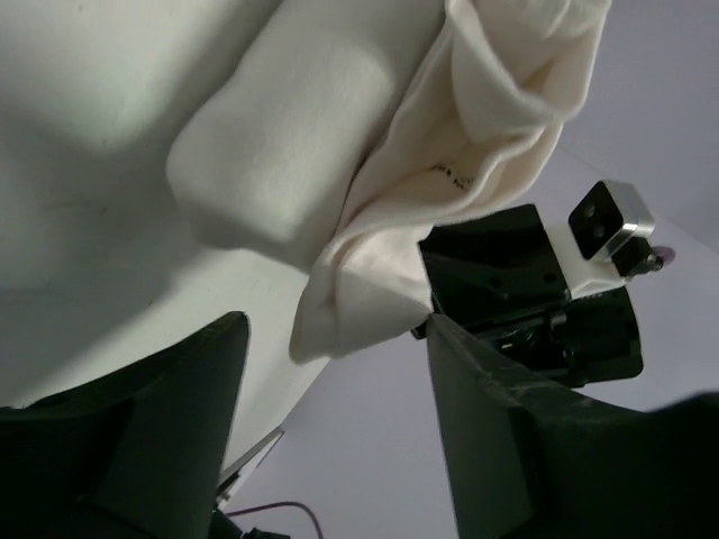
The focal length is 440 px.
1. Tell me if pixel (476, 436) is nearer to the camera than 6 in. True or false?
True.
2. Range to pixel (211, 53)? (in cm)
About 10 cm.
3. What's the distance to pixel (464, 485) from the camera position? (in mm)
About 99 mm.
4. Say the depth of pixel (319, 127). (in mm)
About 93 mm.
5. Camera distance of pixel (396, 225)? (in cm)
About 11 cm.
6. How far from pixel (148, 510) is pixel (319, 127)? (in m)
About 0.08 m.
